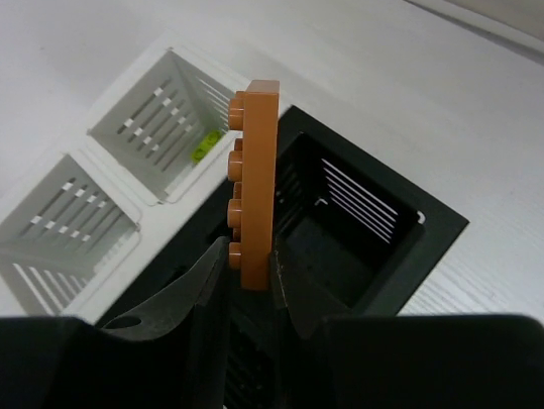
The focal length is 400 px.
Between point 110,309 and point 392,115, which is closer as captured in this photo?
point 110,309

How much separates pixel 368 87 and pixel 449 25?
0.095m

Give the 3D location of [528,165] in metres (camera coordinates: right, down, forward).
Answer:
(0.196, -0.030, 0.305)

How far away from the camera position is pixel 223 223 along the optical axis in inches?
8.06

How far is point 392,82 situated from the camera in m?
0.353

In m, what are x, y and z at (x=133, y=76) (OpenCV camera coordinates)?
(-0.087, -0.081, 0.247)

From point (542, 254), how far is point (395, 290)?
0.576 feet

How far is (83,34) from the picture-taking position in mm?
461

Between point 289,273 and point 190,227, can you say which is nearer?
point 289,273

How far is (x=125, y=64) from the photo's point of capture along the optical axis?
430 mm

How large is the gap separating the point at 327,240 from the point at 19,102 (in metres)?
0.391

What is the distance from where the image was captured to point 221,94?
0.251 m

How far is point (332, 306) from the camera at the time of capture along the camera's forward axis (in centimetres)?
8.0

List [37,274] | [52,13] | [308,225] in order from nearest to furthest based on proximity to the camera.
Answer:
[37,274] < [308,225] < [52,13]

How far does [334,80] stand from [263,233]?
0.913 ft

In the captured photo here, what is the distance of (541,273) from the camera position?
27.9 cm

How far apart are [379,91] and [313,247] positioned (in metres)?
0.157

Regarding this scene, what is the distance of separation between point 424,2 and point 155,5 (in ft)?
0.958

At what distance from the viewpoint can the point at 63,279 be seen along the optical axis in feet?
0.906

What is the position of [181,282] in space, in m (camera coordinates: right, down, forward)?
(-0.023, 0.019, 0.100)

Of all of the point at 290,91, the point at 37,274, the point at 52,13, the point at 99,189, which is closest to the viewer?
the point at 37,274

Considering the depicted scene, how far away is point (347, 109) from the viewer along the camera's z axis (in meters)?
0.353
